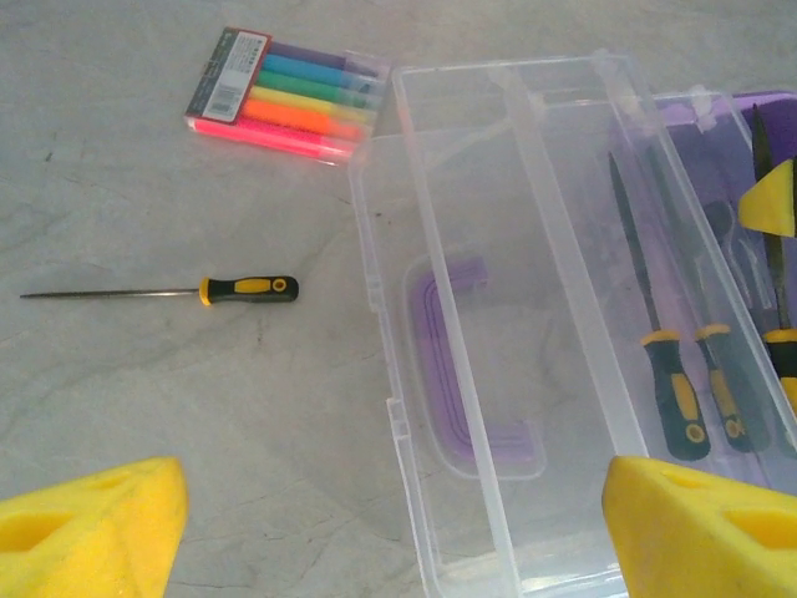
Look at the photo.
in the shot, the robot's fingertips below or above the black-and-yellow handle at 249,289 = below
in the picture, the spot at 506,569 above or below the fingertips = below
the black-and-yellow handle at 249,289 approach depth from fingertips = 21.0 cm
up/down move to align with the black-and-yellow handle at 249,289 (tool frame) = down: 5.6 cm
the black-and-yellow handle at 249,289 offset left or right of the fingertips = left: 8.9 cm
